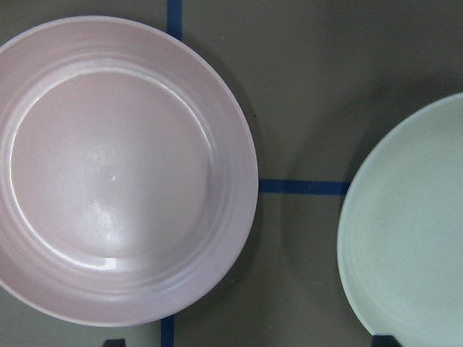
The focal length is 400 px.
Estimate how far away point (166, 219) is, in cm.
28.8
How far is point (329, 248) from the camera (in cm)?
30.0
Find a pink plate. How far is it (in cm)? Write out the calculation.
Pixel: (101, 166)
Opposite edges: (101, 16), (101, 326)
Size in pixels = 326 − 16 = 310 px
Actual size ≈ 20.4 cm
Depth = focal length × actual size ÷ size in pixels = 400 × 20.4 ÷ 310 = 26.3 cm
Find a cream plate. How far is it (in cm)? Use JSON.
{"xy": [429, 236], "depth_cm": 29.7}
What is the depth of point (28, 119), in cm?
27.3
